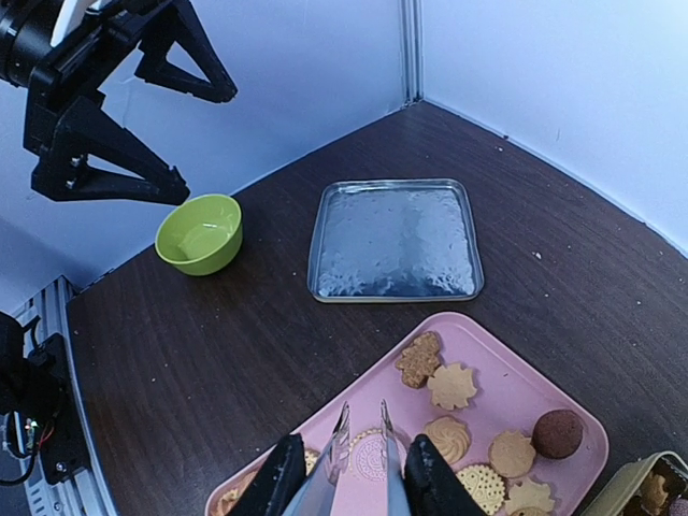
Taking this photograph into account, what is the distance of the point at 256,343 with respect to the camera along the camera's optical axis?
0.355 meters

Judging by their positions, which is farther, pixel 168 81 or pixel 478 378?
pixel 478 378

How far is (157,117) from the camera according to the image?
1.410ft

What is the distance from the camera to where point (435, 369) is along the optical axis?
0.309 meters

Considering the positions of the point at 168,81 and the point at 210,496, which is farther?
the point at 210,496

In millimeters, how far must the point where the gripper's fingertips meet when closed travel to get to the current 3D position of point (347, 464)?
207

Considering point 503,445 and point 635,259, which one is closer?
point 503,445

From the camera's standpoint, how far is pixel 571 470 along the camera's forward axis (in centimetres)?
23.2

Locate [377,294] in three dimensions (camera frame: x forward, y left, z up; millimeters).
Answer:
(375, -29, -40)

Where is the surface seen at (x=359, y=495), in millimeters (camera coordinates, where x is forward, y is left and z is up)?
(248, -8, -191)

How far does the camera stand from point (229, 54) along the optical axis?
17.37 inches

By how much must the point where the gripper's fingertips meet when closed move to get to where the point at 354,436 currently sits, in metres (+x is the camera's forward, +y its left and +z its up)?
(0.190, -0.002, -0.098)

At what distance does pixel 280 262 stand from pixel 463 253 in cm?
21.1

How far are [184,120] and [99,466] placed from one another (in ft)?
1.478

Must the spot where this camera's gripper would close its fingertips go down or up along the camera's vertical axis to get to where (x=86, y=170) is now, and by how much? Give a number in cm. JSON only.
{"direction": "up", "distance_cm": 9.9}

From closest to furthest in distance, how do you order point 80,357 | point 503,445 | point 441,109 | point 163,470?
point 503,445 → point 163,470 → point 80,357 → point 441,109

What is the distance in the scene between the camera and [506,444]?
0.248 meters

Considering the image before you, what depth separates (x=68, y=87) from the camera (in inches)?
4.92

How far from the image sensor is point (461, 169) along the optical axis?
497mm

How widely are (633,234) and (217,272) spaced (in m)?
0.543

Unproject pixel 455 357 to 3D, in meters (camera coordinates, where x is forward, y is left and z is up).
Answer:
(0.319, -0.098, -0.094)

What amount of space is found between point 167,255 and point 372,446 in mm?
309

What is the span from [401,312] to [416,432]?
0.407ft

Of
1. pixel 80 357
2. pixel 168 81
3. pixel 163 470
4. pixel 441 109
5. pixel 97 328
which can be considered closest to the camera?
pixel 168 81

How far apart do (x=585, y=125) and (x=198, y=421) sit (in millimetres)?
613

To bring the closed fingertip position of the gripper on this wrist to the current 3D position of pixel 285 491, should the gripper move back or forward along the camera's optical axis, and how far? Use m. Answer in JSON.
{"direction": "back", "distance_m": 0.024}

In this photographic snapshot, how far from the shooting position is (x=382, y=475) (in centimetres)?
24.6
